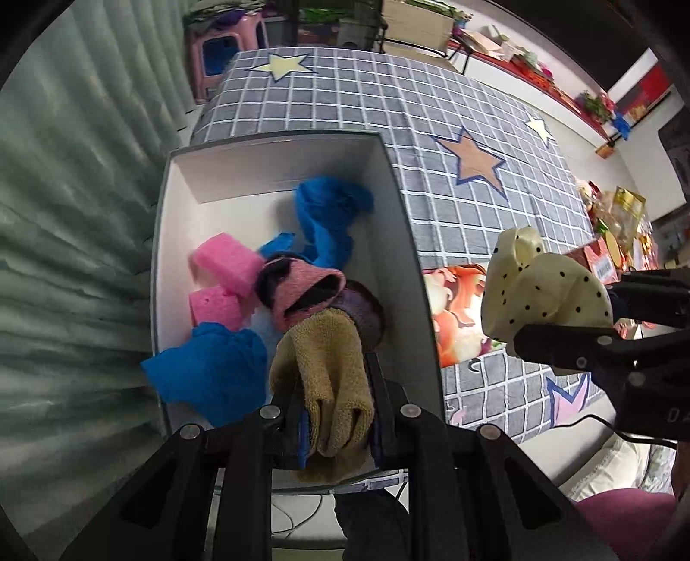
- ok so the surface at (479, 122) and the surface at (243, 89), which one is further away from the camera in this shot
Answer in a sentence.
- For the surface at (479, 122) versus the surface at (243, 89), the deeper object is the surface at (479, 122).
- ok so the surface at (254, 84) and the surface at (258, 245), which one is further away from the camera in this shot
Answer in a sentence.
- For the surface at (254, 84) versus the surface at (258, 245), the deeper object is the surface at (254, 84).
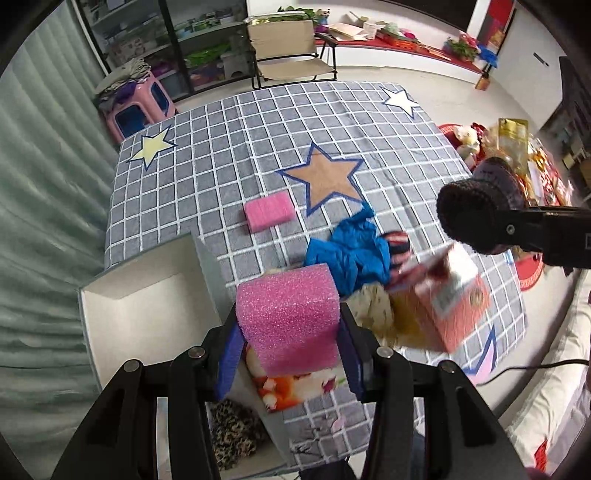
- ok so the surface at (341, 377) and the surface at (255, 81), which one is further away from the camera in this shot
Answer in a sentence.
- For the surface at (341, 377) versus the surface at (255, 81), the deeper object is the surface at (255, 81).
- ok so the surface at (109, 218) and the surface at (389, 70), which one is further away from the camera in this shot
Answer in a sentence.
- For the surface at (109, 218) versus the surface at (389, 70), the deeper object is the surface at (389, 70).
